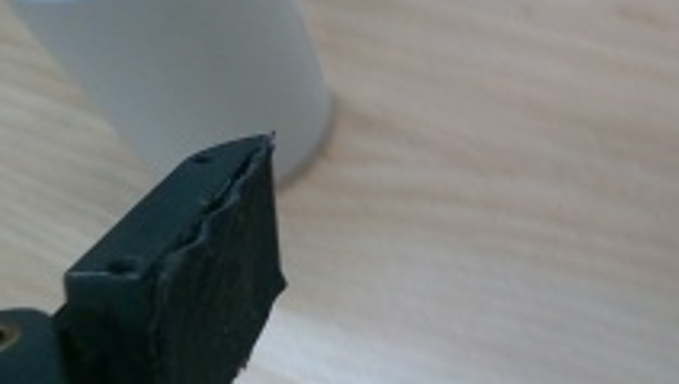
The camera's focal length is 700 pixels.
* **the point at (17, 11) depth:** 8 in
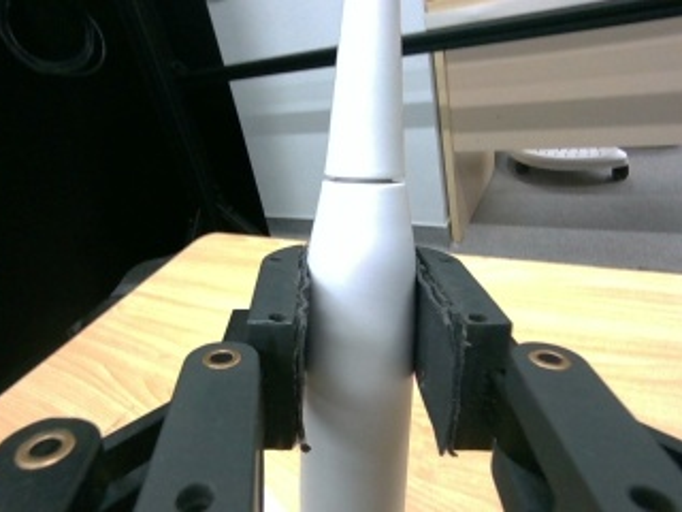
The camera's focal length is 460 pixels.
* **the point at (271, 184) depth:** 63 in
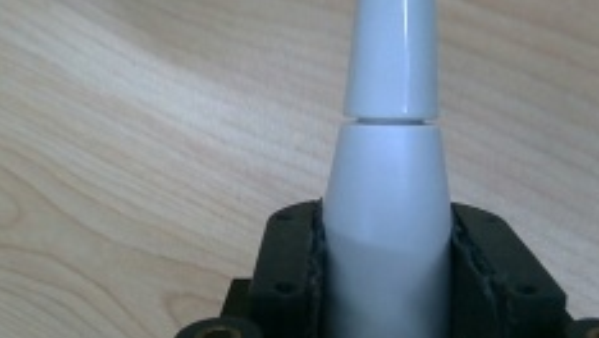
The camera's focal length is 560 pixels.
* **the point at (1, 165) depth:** 7 in
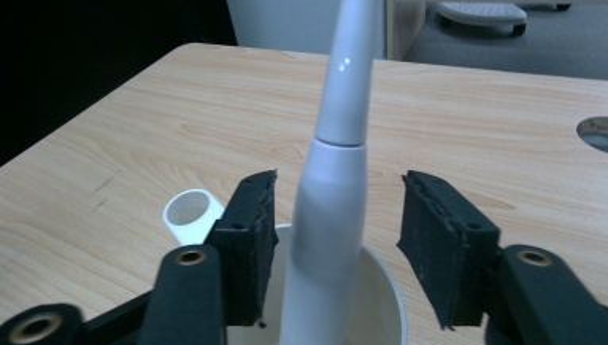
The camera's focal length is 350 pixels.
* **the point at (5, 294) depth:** 10 in
